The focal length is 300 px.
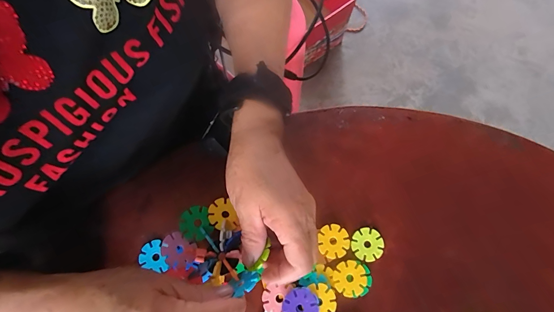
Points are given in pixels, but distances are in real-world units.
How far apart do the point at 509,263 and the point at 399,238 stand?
11.1 cm

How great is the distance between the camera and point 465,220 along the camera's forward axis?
30.3cm

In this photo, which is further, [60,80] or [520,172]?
[520,172]

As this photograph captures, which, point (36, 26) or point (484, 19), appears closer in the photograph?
point (36, 26)

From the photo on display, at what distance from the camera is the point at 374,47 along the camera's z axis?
97.6cm

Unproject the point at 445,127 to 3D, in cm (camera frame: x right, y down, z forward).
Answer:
(18.4, -3.1, 33.0)

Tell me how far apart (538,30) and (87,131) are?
4.294 ft

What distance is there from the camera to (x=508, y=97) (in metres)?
0.912

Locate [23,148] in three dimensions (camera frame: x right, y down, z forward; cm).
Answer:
(-14.9, -0.4, 17.8)

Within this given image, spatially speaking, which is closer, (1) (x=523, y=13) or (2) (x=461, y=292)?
(2) (x=461, y=292)

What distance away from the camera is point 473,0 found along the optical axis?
39.99 inches

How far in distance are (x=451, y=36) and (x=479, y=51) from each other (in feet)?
0.327

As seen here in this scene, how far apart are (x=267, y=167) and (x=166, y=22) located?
0.397 ft

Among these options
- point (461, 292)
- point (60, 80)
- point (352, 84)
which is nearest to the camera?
point (60, 80)

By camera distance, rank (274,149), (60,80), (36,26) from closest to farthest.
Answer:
(36,26)
(60,80)
(274,149)

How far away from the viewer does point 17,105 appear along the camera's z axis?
0.165 meters

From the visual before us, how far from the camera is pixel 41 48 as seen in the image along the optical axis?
0.513 feet

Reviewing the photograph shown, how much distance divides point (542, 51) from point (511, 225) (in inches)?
38.82

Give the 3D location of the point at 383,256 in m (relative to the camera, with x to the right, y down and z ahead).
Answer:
(0.103, 0.098, 0.293)

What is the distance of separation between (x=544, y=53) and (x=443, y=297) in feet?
3.518

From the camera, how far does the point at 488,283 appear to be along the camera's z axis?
0.291 meters

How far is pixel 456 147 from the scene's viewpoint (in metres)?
0.323

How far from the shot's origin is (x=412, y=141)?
32.6 centimetres
